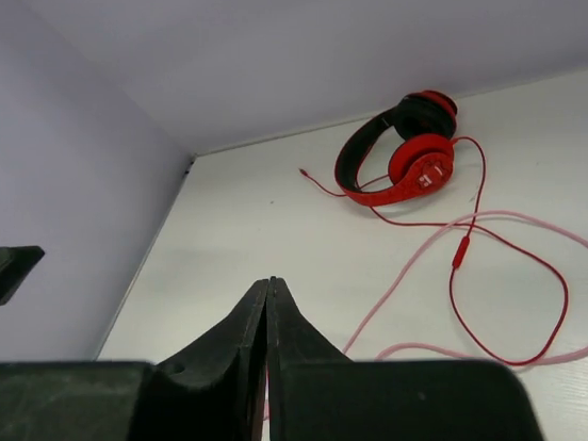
you're the gripper. is the red-and-black headphones less than 20 cm from your fingertips?
Answer: no
